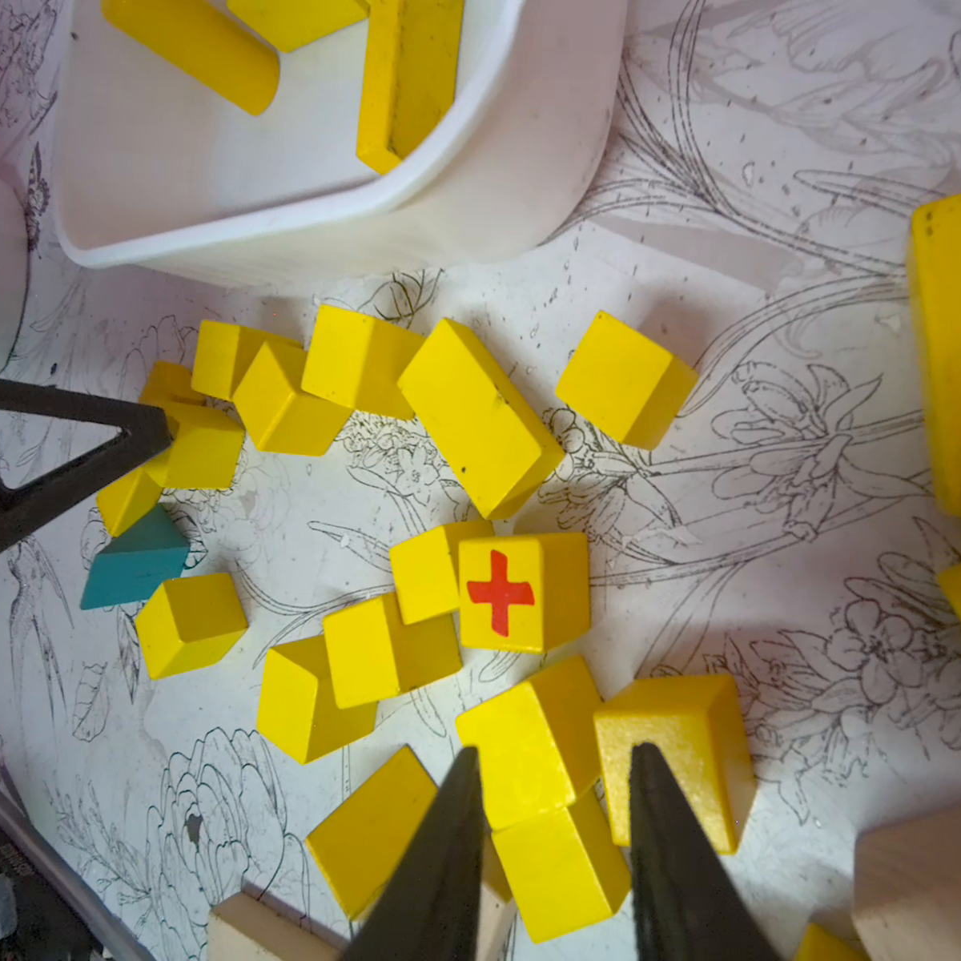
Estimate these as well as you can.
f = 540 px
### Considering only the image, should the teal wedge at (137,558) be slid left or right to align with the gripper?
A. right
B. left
A

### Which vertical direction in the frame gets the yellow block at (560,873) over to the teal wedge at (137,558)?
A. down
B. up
B

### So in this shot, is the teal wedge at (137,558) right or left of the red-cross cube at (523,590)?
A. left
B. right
A

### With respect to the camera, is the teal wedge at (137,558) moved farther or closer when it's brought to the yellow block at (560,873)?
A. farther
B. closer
B

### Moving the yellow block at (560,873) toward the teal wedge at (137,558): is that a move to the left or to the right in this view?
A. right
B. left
B

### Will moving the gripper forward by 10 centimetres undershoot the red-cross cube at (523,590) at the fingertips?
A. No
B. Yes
A

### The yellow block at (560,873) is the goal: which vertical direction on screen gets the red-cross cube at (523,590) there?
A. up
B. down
B

